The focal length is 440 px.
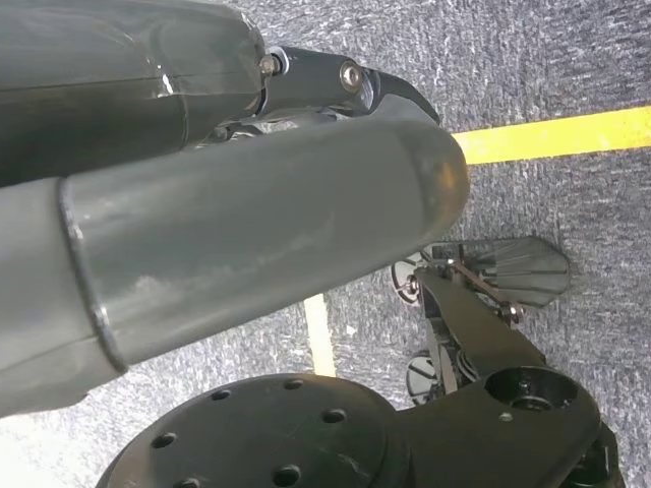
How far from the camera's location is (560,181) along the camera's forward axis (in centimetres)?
52.3

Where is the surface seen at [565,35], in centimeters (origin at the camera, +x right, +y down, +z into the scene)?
(26.7, -23.4, 49.3)

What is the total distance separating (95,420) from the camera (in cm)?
118.4

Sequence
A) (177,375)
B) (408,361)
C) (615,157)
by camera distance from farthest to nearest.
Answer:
(177,375) → (408,361) → (615,157)

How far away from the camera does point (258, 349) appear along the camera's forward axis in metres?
0.855

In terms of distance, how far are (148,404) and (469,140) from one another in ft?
3.127

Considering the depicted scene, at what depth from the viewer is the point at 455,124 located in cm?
56.6

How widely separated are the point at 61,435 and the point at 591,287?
56.48 inches

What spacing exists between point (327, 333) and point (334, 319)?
3.3cm

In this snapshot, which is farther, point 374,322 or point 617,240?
point 374,322

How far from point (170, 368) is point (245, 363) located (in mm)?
235

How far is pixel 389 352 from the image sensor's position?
72.1 centimetres

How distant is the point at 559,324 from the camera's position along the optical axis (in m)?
0.558

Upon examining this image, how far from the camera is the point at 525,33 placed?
51.1cm

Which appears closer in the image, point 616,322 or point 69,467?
point 616,322

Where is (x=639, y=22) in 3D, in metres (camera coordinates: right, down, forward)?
(0.326, -0.231, 0.461)

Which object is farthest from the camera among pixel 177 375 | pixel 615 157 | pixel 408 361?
pixel 177 375

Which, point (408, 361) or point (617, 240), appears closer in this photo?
point (617, 240)

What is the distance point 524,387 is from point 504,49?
42.4 centimetres

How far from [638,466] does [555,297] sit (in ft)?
0.766

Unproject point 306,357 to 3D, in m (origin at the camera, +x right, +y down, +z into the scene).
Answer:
(-0.035, 0.207, 0.804)

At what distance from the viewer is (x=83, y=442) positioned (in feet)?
4.045

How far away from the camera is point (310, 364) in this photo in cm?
80.3
